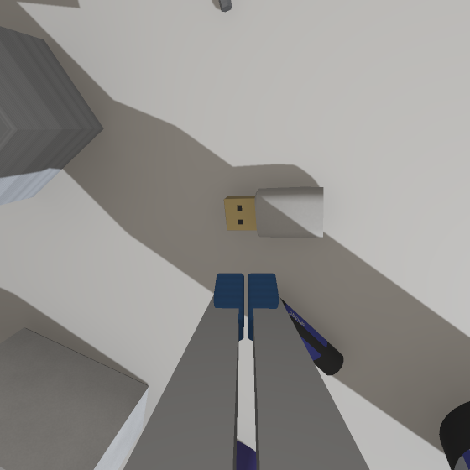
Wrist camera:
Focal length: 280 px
### In the image from the wrist camera, what shift lines the gripper up on the plug? Reply in plain English.
Move the gripper 1.1 cm right and 1.5 cm up.

### Is the point at 98,183 left or right of the robot hand? Reply in plain English.
My answer: left.

### Does the direction the gripper faces take it within 3 cm of the battery?
no

### How far apart sideways are the gripper tips and the block at 64,408, and in what direction? Reply in plain English.
About 9.0 cm left.

### How far ahead, along the approach direction, is the battery from the gripper fingers? Reply in plain English.
0.9 cm from the fingertips.

### How far does the point at 32,294 sit to either side of the jaws? Reply in plain English.
12.4 cm left.

